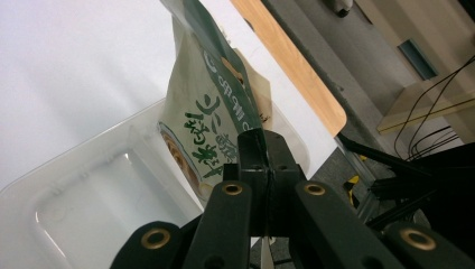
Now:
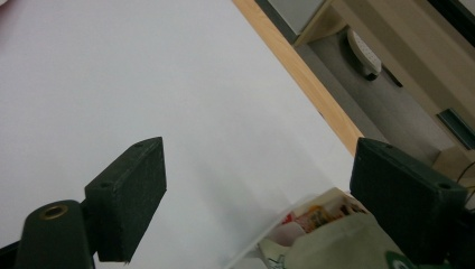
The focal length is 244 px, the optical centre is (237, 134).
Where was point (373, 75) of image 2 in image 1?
[344, 11]
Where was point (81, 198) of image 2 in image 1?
out of view
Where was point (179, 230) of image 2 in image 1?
[75, 114]
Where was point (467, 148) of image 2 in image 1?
[423, 79]
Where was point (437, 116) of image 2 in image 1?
[398, 47]
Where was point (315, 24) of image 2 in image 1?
out of view
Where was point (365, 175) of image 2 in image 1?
on the gripper
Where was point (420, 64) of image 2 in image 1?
out of view
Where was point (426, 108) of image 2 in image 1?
[388, 40]
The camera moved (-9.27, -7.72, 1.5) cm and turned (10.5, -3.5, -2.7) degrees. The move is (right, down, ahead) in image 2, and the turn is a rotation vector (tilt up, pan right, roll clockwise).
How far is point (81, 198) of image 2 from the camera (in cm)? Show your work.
In image 1: out of view, so can't triangulate
Depth ≈ 22.2 cm
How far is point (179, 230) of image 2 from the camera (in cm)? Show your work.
In image 1: (75, 114)
Lens distortion: small
Without the rotation = (75, 114) rotated by (-10.5, 3.5, 2.7) degrees = (96, 152)
Parallax in x = 96 - 179 = -83 px
Pixels from centre = 96 - 237 = -141 px
Depth = (focal length × move right - pixels from centre × move ahead) / parallax = (244 × (-9.27) - (-141) × 1.5) / (-83) = (-2261.88 - (-211.5)) / (-83) = -2050.38 / (-83) = 24.7 cm
